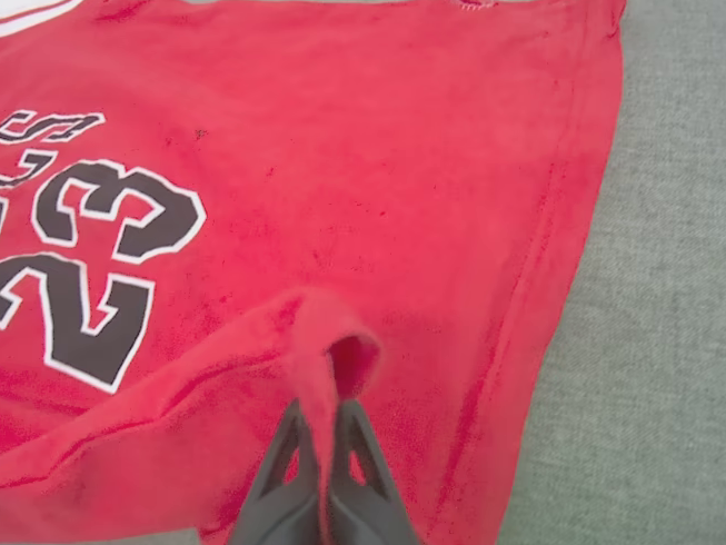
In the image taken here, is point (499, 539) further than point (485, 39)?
No

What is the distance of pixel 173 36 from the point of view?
29.5 cm

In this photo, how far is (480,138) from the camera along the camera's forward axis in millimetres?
224

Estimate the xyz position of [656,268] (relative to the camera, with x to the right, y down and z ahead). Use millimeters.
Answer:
(94, -1, 186)

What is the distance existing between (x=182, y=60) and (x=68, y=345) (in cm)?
15.7

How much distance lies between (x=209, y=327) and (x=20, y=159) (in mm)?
150

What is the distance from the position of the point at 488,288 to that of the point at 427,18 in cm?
14.9

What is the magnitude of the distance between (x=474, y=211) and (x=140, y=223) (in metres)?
0.129

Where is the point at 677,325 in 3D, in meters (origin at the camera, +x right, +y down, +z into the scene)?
(0.096, 0.017, 0.175)

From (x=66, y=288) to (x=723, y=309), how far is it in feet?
0.755

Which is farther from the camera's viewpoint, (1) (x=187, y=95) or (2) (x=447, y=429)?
(1) (x=187, y=95)

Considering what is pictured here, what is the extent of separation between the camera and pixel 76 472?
0.117m

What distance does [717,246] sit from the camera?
0.188m

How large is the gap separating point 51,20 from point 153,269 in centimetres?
21.0

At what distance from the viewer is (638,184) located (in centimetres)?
20.6

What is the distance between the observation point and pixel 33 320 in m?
0.204

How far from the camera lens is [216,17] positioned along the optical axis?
297mm

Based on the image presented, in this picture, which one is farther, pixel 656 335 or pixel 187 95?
pixel 187 95

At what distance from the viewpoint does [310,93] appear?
25.3 cm

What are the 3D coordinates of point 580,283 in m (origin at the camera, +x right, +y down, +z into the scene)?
(0.071, 0.004, 0.187)

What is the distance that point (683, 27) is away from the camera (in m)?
0.253
